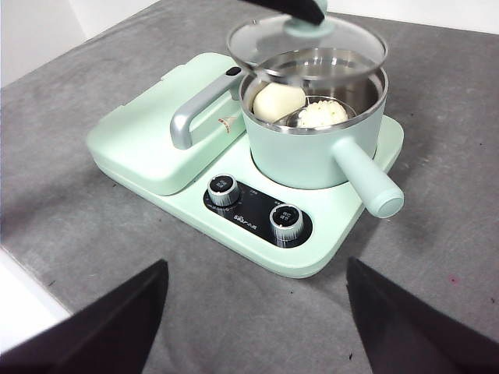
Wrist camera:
How far forward, along the gripper's axis, is the appliance at column 188, row 210 from the tips of the jaws? Roughly is fine.
about 25 cm

distance from camera to the small steamer at column 312, row 156? Roughly is fine.
about 35 cm

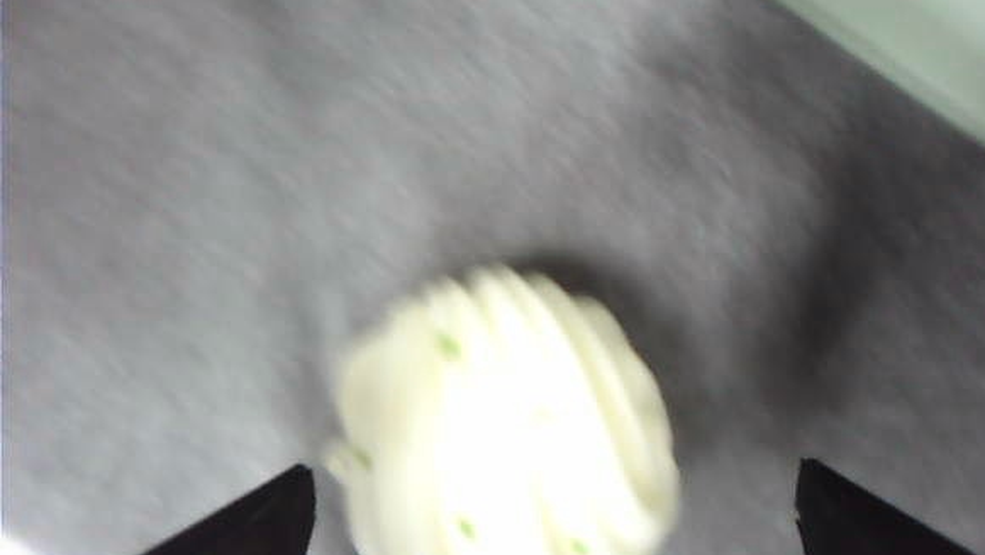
distance from camera to the ridged bun at column 506, row 479? Roughly is fine.
about 11 cm

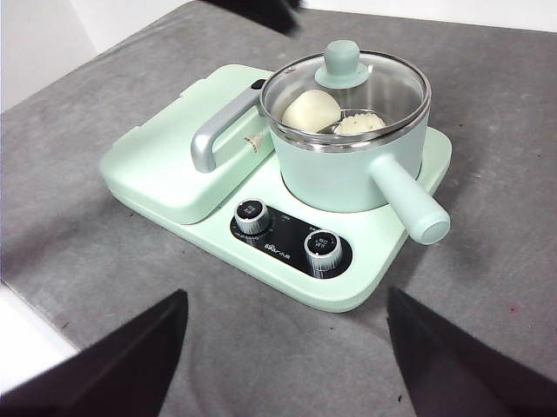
distance from camera to the flat mint-green rectangular griddle lid at column 171, row 160? Roughly is fine.
about 44 cm

